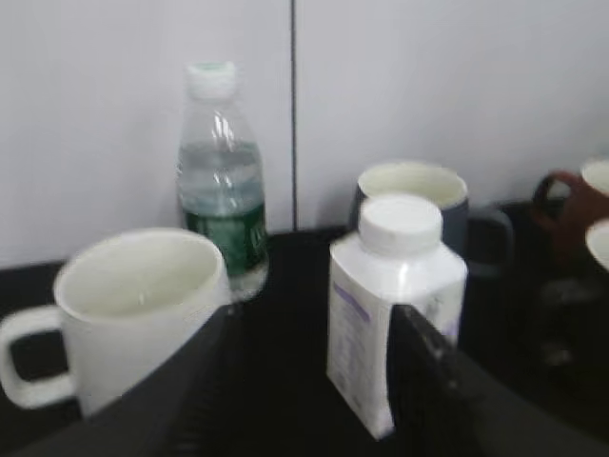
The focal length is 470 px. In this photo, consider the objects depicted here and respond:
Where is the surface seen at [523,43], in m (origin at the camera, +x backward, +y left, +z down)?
(-0.523, -0.243, -0.188)

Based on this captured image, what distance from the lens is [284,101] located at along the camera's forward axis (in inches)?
18.78

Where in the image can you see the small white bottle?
[365,312]

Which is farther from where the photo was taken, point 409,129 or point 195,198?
point 409,129

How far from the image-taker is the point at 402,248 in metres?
0.26

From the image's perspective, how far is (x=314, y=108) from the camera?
1.598 feet

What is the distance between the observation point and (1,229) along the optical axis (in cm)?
46.7

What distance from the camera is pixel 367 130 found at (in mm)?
522

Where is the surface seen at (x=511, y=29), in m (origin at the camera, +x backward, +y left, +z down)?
(-0.507, -0.222, -0.197)

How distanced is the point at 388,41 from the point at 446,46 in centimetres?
6.9

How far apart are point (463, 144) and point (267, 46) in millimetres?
278

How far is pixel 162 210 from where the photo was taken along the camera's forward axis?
1.668 feet

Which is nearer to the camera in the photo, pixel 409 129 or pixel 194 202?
pixel 194 202

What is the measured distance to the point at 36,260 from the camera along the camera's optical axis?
49.3cm

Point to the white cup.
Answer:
(138, 315)

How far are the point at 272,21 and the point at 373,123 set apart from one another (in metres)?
0.16

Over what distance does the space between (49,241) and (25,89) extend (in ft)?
0.52

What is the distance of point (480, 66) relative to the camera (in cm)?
52.2
